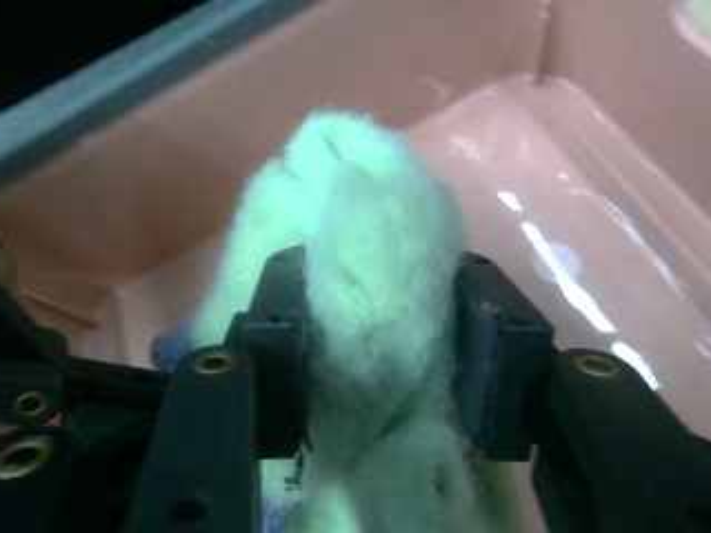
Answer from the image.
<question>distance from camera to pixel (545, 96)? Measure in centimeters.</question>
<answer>20.7 cm</answer>
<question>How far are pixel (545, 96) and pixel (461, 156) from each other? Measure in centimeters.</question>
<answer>4.3 cm</answer>
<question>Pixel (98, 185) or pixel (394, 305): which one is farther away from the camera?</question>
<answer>pixel (98, 185)</answer>
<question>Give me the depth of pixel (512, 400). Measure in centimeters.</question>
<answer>7.6 cm</answer>
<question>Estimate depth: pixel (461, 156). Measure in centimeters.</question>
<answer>20.7 cm</answer>
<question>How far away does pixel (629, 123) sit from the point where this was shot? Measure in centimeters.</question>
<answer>18.8 cm</answer>
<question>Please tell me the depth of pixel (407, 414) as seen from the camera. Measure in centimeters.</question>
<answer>8.4 cm</answer>
